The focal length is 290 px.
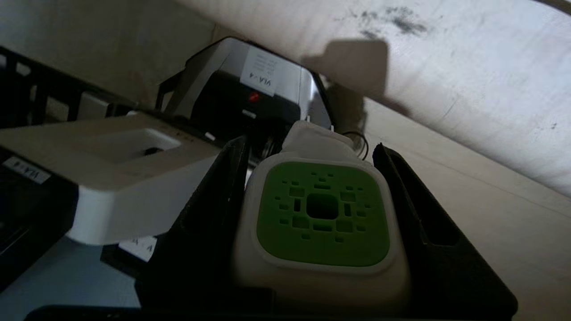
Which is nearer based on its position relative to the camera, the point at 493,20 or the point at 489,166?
the point at 493,20

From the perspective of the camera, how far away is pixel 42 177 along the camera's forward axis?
22.8 centimetres

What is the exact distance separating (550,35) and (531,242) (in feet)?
3.018

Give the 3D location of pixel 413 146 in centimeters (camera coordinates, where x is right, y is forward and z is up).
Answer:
(37.6, 86.2, 4.4)

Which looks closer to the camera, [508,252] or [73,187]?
[73,187]

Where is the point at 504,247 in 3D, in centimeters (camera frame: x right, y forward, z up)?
(65.5, 87.1, -26.2)

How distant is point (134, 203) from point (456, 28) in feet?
0.975

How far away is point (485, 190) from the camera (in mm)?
837

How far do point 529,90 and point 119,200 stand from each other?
32.0cm

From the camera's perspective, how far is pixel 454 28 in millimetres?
190

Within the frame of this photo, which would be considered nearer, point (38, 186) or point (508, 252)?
point (38, 186)

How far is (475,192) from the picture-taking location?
2.781 feet

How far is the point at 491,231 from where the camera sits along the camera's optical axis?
866mm

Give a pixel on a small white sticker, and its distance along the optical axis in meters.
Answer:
(260, 77), 0.738 meters

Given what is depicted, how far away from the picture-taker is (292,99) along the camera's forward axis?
28.51 inches

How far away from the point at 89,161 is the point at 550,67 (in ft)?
1.197

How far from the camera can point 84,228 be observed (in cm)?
24.4

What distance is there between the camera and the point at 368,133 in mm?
895
